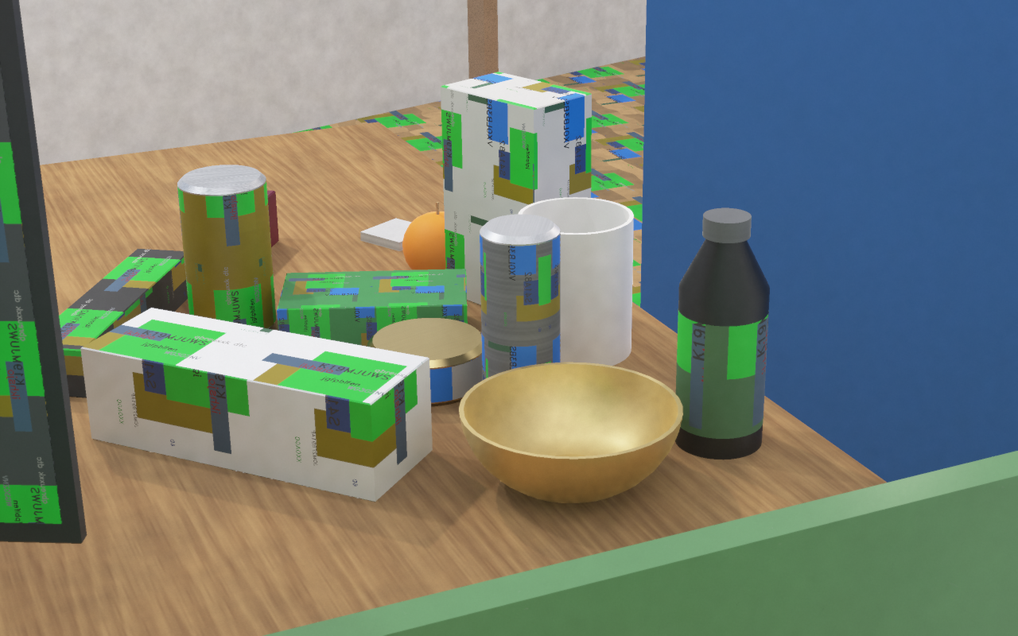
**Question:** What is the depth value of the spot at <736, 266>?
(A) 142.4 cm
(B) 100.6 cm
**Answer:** B

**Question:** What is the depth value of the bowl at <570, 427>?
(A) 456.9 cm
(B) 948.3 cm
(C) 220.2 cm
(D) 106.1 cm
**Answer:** D

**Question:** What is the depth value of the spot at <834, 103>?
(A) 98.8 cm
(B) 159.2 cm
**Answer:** B

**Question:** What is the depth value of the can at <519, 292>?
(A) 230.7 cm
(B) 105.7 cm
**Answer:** B

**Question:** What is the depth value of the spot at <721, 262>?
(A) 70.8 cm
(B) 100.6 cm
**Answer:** B

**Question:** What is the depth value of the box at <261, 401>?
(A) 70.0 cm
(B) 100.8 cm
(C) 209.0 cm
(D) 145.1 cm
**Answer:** B

